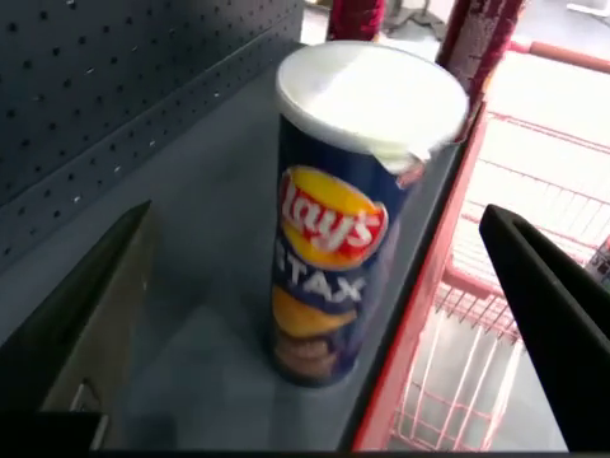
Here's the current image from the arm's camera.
Query: Which one is closer to the lens, the spot at (327, 374) or the blue chips can near (345, 218), in this image?
Result: blue chips can near (345, 218)
Query: Check the photo: how much farther is the spot at (414, 262) than the spot at (372, 243) in mm? Number only.
Result: 183
Query: Range to the spot at (413, 220) in mm? Number only.
Result: 404
